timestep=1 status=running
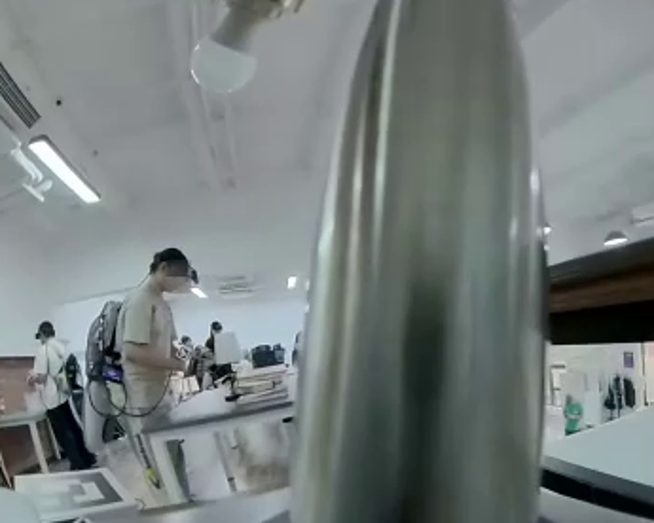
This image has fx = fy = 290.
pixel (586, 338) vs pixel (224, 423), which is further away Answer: pixel (224, 423)
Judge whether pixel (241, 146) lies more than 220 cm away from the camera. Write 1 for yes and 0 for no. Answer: 1
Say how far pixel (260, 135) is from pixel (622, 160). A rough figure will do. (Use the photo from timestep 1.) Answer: 530 cm
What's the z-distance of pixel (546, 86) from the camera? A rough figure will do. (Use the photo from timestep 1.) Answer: 264 cm
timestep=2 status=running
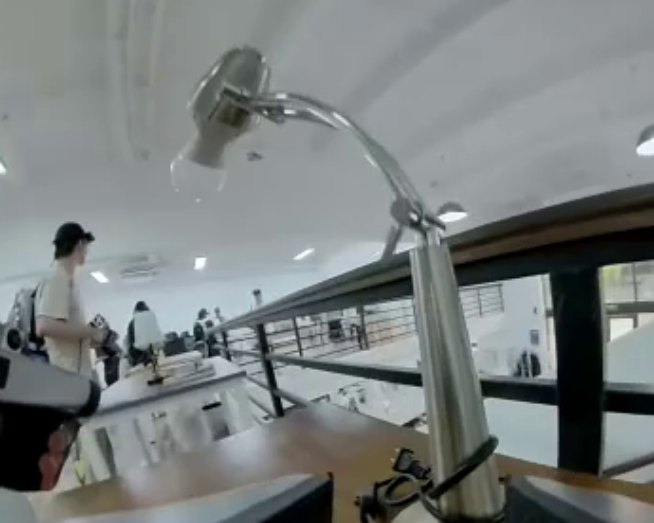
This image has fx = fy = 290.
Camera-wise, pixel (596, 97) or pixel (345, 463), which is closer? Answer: pixel (345, 463)
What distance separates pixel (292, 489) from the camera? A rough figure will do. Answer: 7 cm
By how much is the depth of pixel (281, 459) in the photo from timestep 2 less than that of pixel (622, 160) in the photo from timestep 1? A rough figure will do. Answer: 268 cm
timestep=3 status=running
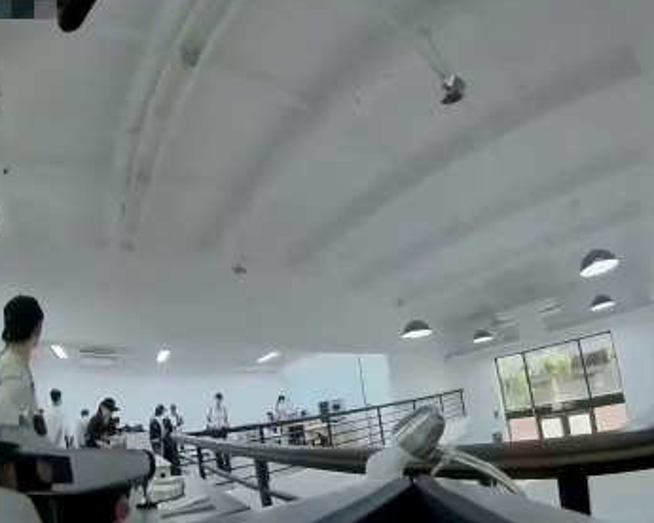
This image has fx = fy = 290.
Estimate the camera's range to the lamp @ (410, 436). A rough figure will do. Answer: 28 cm
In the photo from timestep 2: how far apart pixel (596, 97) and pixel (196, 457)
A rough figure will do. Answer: 511 cm
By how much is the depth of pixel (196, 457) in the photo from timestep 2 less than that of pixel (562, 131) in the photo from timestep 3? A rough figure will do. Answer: 204 cm
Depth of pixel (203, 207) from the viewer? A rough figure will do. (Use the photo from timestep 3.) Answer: 380 cm
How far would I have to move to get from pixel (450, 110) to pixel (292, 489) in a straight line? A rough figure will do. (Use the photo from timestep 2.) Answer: 468 cm
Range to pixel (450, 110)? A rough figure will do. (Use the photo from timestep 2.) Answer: 381 cm
